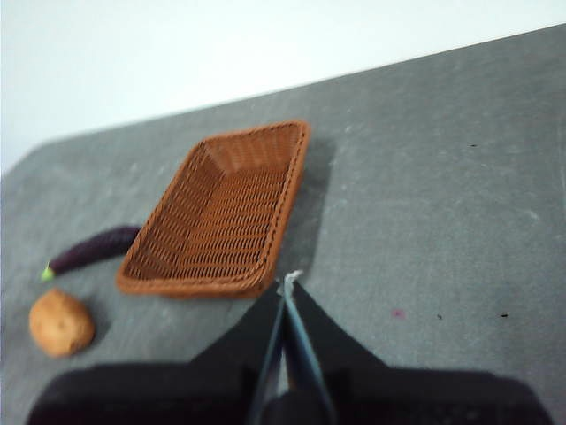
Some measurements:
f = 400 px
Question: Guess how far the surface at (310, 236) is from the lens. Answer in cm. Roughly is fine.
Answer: 48 cm

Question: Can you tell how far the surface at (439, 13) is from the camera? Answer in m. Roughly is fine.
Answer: 0.66 m

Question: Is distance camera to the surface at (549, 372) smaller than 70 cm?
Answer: Yes

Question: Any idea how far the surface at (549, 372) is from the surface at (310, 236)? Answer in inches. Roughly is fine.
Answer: 10 in

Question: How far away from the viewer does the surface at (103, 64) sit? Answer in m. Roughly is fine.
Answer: 0.84 m

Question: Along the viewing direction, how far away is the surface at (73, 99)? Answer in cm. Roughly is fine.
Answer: 91 cm

